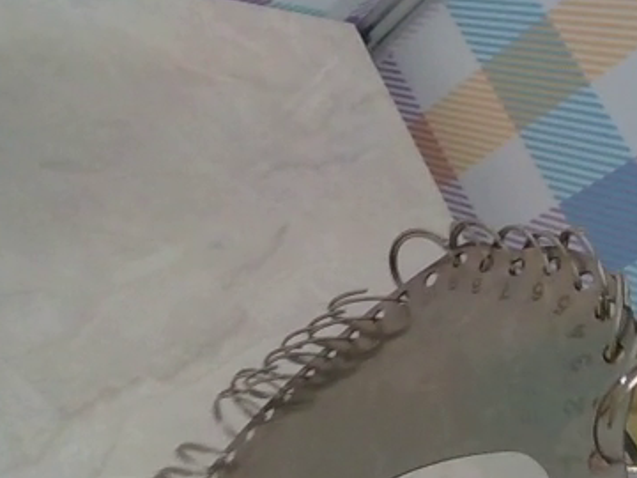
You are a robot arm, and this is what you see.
Could you estimate how far the spot at pixel (x=356, y=347) is from the camera?
around 12.4 centimetres
Quick sanity check: the spot at pixel (x=39, y=149) more than 100 centimetres out from the camera?
nope
How far does the camera sit from the spot at pixel (x=404, y=220)?
around 67.1 centimetres
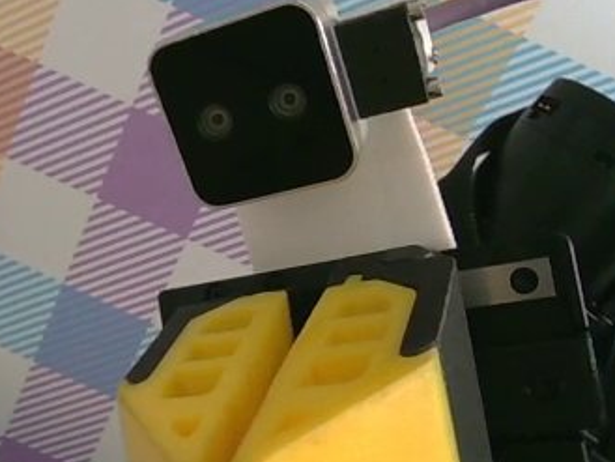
Could you estimate how far the spot at pixel (x=200, y=60) is from the camera?
around 16.2 centimetres
Quick sanity check: the spot at pixel (x=4, y=214) more than 30 centimetres out from the camera?
yep
How far does the camera sit from the spot at pixel (x=543, y=403)?
around 16.1 centimetres
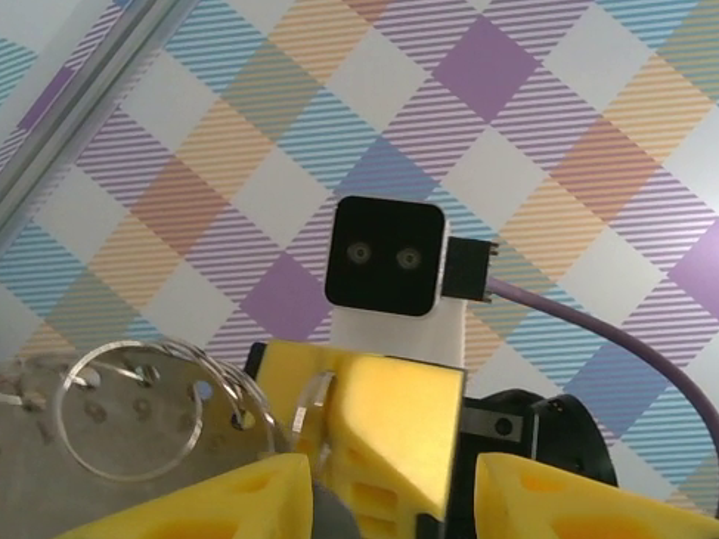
Could you estimate how far the spot at pixel (x=579, y=366) is from the camera?
around 65.8 centimetres
Quick sanity check: the spot at pixel (x=676, y=179) more than 100 centimetres out from the camera?
nope
How far does the camera sit from the spot at pixel (x=204, y=431)?
around 10.7 centimetres
